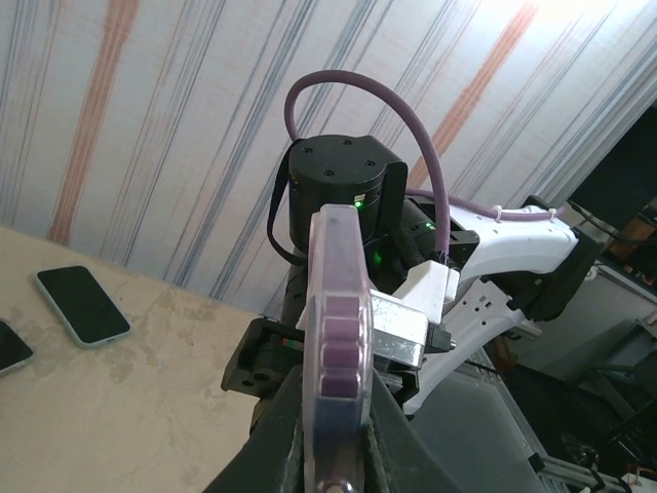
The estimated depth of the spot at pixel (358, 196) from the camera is 23.4 centimeters.
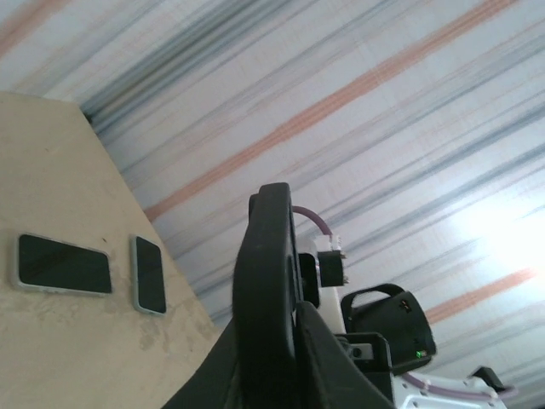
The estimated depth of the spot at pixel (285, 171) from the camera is 73.4 centimeters.
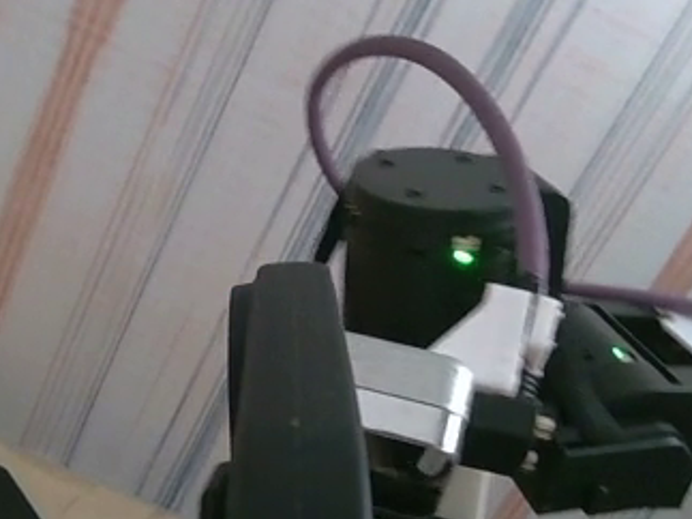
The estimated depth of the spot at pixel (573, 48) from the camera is 66.8 centimeters.
